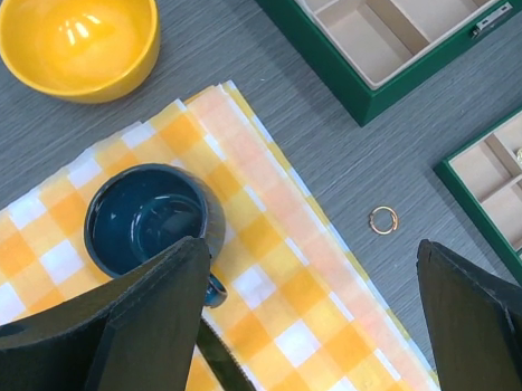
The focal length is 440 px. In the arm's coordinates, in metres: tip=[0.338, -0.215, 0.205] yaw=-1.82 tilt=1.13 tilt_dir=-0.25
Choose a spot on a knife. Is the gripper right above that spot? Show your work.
Knife: at (239, 389)
Going straight down, the gripper lands at: (310, 282)
Offset right in the picture: about -0.049 m
Offset up in the picture: about -0.074 m
Picture right, in the arm's axes = (cos(yaw), sin(yaw)) = (cos(-1.82), sin(-1.82)) = (-0.247, -0.969)
Picture up, in the arm's axes = (-sin(yaw), cos(yaw)) = (0.969, -0.247)
Move = offset right * picture right + offset up * picture up = -0.049 * (-0.247, -0.969) + (-0.074) * (0.969, -0.247) = (-0.060, 0.066) m
Goal = tip + move = (0.338, -0.215) + (-0.060, 0.066) = (0.278, -0.149) m
Length of the move = sqrt((-0.060)^2 + 0.066^2) = 0.089 m
Lined up (within 0.02 m)? 0.089 >= 0.02, so no
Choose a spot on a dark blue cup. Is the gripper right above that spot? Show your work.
Dark blue cup: at (153, 204)
Going straight down, the gripper lands at: (310, 282)
Offset right in the picture: about -0.119 m
Offset up in the picture: about 0.056 m
Picture right, in the arm's axes = (cos(yaw), sin(yaw)) = (cos(-1.82), sin(-1.82)) = (-0.247, -0.969)
Picture up, in the arm's axes = (-sin(yaw), cos(yaw)) = (0.969, -0.247)
Move = offset right * picture right + offset up * picture up = -0.119 * (-0.247, -0.969) + 0.056 * (0.969, -0.247) = (0.084, 0.101) m
Goal = tip + move = (0.338, -0.215) + (0.084, 0.101) = (0.422, -0.114) m
Length of the move = sqrt(0.084^2 + 0.101^2) = 0.131 m
Lined up (within 0.02 m)? 0.131 >= 0.02, so no
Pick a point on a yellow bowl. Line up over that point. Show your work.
Yellow bowl: at (78, 20)
Going straight down, the gripper lands at: (310, 282)
Offset right in the picture: about -0.183 m
Offset up in the picture: about 0.199 m
Picture right, in the arm's axes = (cos(yaw), sin(yaw)) = (cos(-1.82), sin(-1.82)) = (-0.247, -0.969)
Picture up, in the arm's axes = (-sin(yaw), cos(yaw)) = (0.969, -0.247)
Move = offset right * picture right + offset up * picture up = -0.183 * (-0.247, -0.969) + 0.199 * (0.969, -0.247) = (0.238, 0.128) m
Goal = tip + move = (0.338, -0.215) + (0.238, 0.128) = (0.576, -0.087) m
Length of the move = sqrt(0.238^2 + 0.128^2) = 0.270 m
Lined up already (within 0.02 m)? 0.270 >= 0.02, so no
